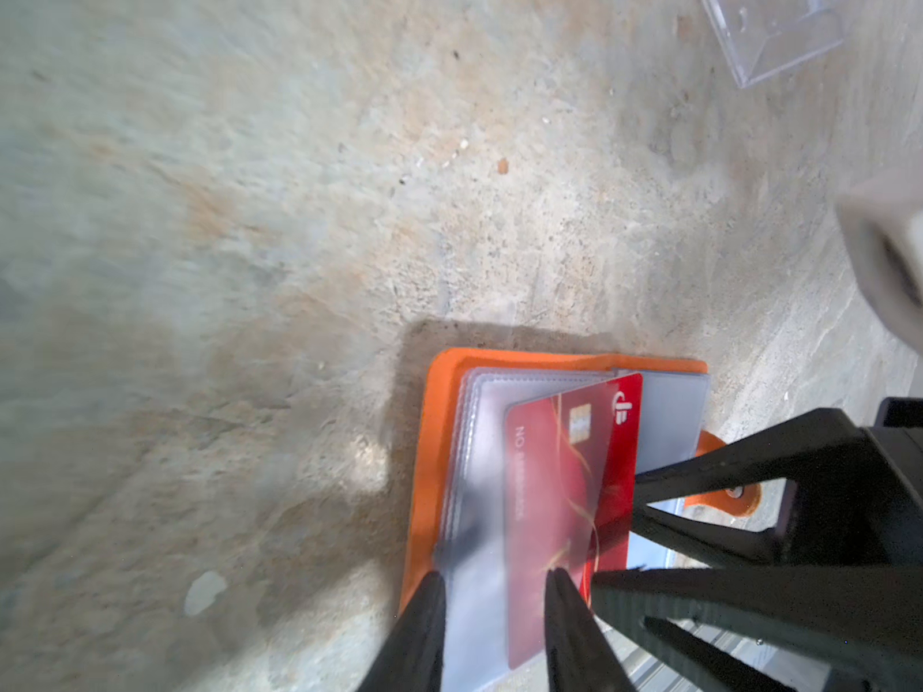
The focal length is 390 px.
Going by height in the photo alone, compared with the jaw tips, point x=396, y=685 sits lower.
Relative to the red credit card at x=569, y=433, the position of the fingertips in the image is lower.
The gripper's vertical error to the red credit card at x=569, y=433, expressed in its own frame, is 2.1 cm up.
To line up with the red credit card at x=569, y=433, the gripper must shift right.
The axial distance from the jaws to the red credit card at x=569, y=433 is 3.2 cm.
